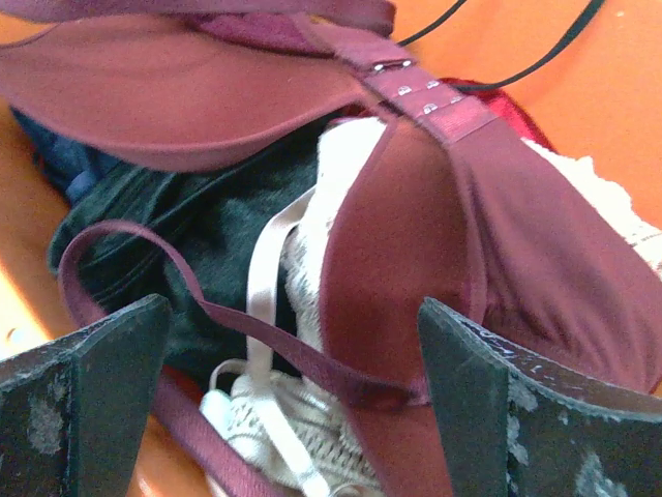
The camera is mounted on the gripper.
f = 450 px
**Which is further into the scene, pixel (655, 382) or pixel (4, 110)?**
pixel (4, 110)

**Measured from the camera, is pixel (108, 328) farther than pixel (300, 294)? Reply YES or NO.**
NO

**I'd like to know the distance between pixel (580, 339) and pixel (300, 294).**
95 millimetres

